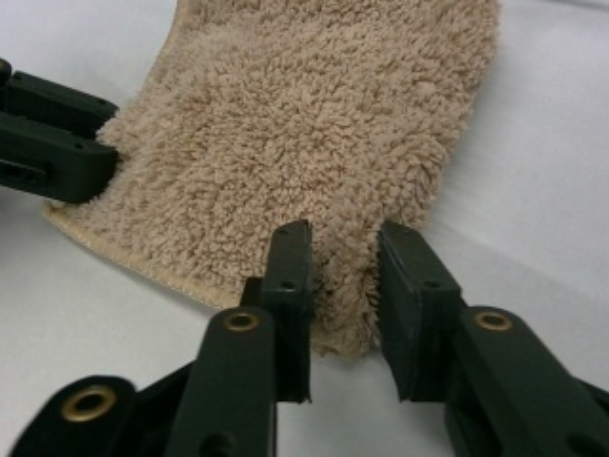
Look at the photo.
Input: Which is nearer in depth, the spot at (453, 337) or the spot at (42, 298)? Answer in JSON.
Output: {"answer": "spot at (453, 337)"}
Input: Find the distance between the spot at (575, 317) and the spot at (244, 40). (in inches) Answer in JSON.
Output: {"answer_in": 5.4}
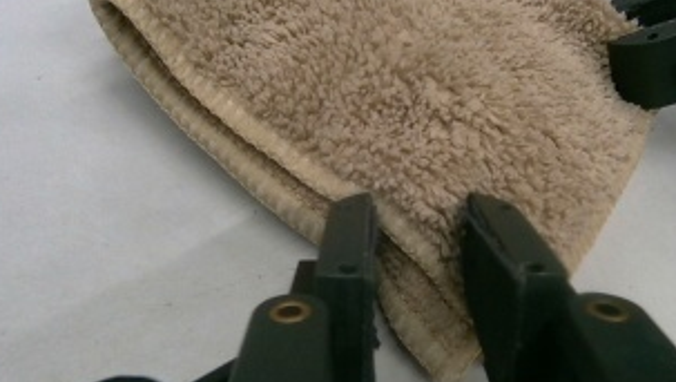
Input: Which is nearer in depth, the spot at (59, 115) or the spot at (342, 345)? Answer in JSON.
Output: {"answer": "spot at (342, 345)"}
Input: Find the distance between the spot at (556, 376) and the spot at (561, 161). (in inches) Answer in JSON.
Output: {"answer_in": 2.3}
